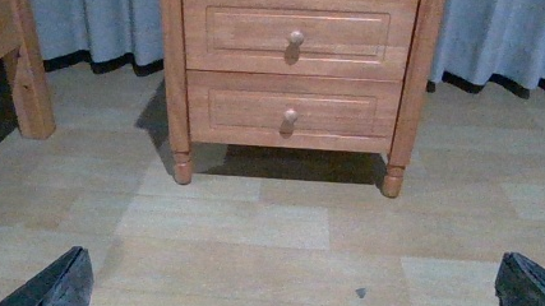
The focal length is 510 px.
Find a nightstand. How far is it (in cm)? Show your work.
Location: (303, 12)
Edges: (164, 34), (433, 52)
Apparent span = √((433 − 164)² + (52 − 34)²) = 270 px
Physical span ≈ 42.4 cm
Depth = focal length × physical span / apparent span = 510 × 42.4 / 270 = 80.1 cm
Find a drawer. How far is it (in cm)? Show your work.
Location: (282, 31)
Edges: (185, 26), (410, 37)
Apparent span = √((410 − 185)² + (37 − 26)²) = 225 px
Physical span ≈ 35.9 cm
Depth = focal length × physical span / apparent span = 510 × 35.9 / 225 = 81.4 cm
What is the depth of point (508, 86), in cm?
140.9
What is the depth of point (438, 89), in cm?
139.0
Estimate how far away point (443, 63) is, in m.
1.318
